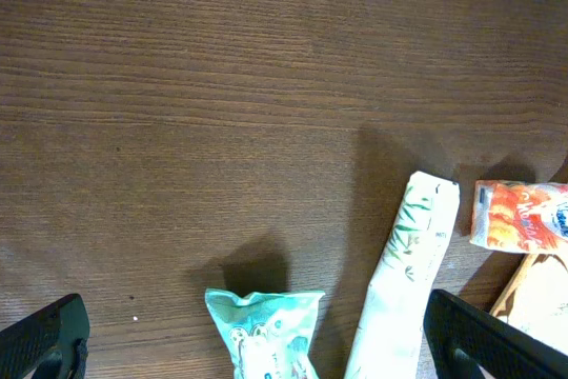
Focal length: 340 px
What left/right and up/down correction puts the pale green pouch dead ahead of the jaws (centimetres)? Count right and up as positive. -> 0.5, -10.7
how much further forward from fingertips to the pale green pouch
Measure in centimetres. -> 9.6
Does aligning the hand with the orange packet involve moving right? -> Yes
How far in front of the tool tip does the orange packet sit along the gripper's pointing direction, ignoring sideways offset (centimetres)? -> 15.0
